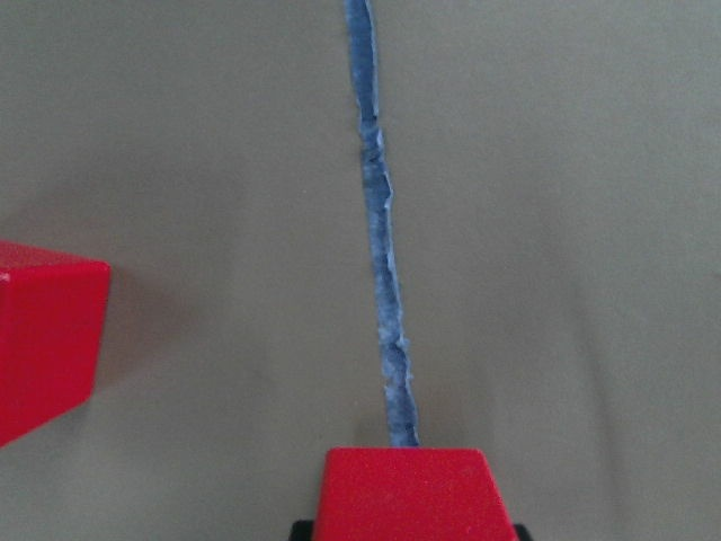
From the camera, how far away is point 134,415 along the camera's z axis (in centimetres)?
18.0

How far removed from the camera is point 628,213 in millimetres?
167

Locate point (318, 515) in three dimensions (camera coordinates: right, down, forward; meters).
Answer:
(-0.010, 0.057, 0.121)

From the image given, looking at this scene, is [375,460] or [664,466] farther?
[664,466]

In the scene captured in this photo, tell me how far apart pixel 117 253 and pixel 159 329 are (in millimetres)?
30

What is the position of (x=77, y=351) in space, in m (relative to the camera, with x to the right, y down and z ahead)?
(-0.090, 0.026, 0.165)

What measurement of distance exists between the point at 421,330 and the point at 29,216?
139 mm

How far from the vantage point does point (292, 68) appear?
170 mm

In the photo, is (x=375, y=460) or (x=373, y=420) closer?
(x=375, y=460)

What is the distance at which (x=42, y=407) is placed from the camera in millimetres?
152

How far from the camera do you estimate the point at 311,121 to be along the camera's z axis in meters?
0.17

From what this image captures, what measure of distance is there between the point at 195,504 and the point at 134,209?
0.10 metres

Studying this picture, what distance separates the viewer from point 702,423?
0.558ft

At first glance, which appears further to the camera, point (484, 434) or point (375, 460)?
point (484, 434)

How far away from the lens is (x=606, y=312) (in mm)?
170

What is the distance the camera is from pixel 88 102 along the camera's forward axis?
174 mm

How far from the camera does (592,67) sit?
16.5cm

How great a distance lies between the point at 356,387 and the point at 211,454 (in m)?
0.06

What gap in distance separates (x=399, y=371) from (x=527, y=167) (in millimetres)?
79

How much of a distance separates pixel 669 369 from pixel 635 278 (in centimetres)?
3.2

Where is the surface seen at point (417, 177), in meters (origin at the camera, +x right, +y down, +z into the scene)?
(0.018, -0.030, 0.170)
